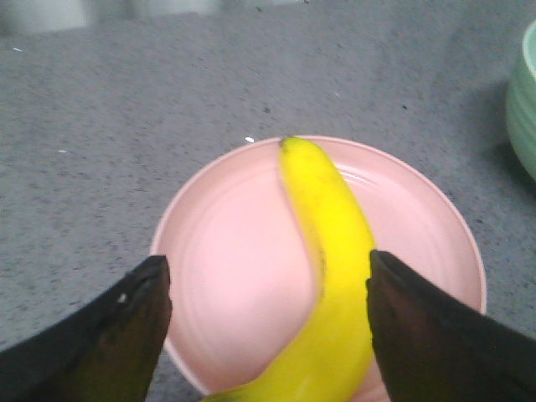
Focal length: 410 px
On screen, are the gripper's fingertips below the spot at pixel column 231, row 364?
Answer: no
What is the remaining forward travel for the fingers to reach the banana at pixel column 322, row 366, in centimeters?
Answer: 5.2 cm
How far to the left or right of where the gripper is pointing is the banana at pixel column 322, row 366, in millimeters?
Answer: 26 mm right
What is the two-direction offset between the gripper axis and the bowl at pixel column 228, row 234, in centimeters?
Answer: 2.5 cm left; 6.1 cm down
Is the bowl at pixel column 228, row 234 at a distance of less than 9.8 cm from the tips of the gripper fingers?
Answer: no
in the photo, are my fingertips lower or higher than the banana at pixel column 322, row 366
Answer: higher
